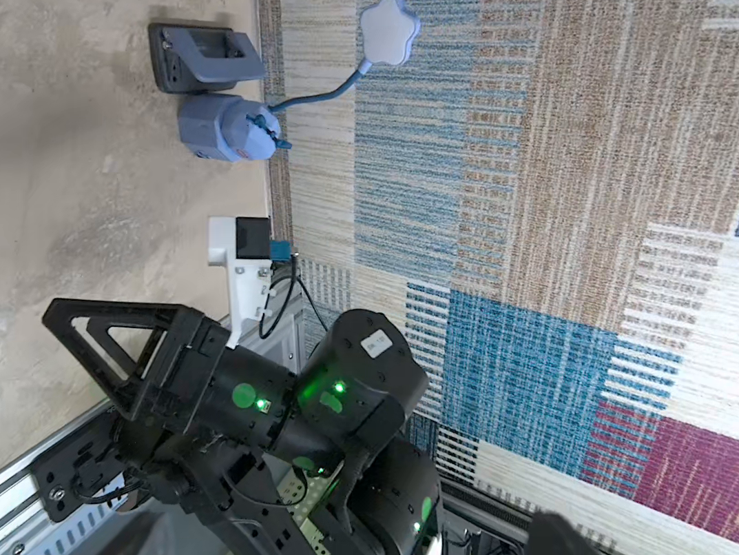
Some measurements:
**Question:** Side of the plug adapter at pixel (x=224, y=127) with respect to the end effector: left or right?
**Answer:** Left.

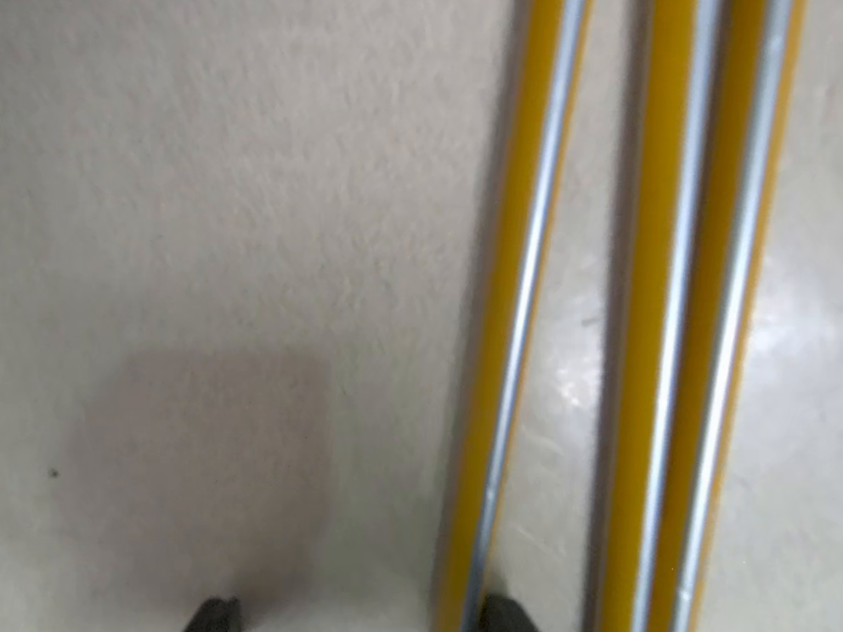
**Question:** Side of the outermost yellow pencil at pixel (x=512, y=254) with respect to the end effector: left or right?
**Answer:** Right.

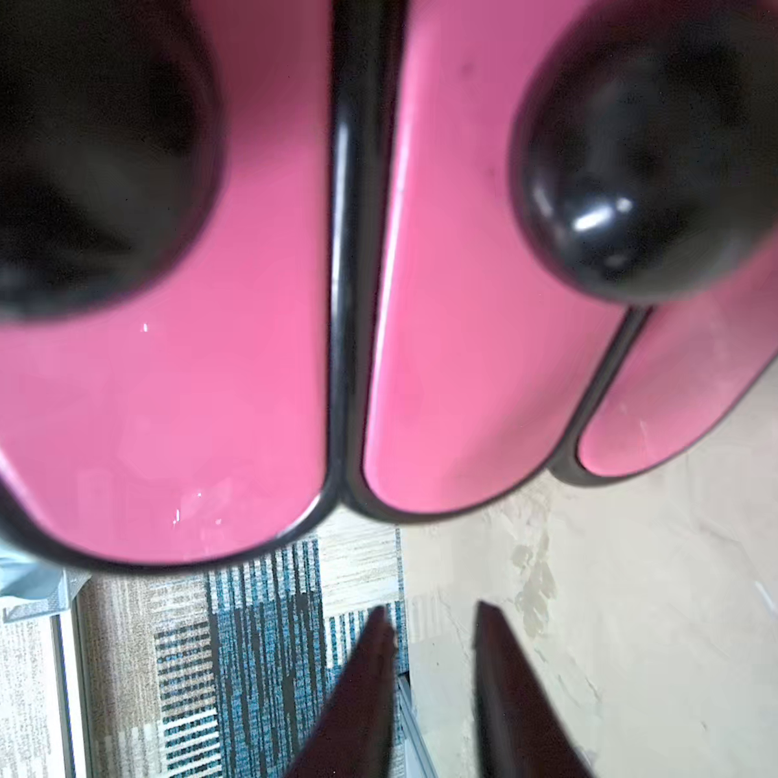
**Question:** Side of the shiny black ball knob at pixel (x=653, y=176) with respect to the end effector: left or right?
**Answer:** Right.

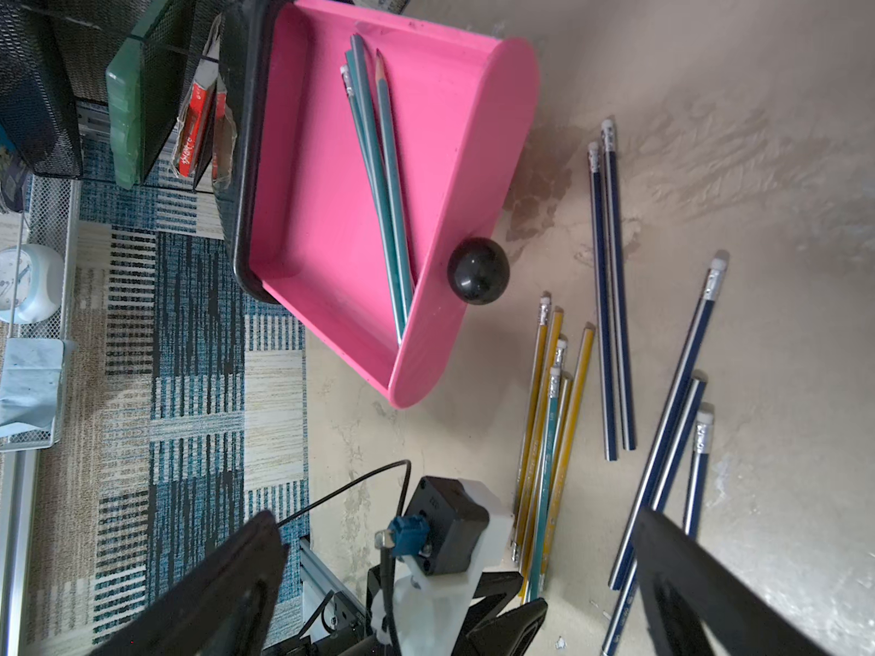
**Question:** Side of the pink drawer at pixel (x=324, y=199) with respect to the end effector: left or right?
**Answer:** Left.

